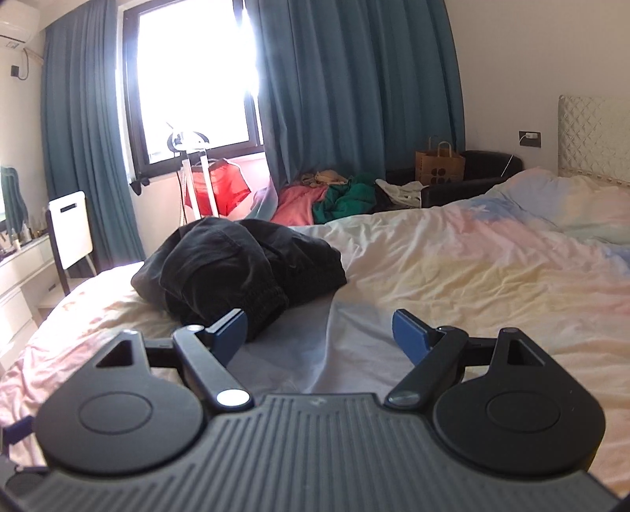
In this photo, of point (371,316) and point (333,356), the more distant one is point (371,316).
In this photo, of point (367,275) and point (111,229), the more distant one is point (111,229).
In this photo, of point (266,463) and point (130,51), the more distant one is point (130,51).
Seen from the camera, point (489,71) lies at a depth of 1.404 m.
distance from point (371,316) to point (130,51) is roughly 2.485 m
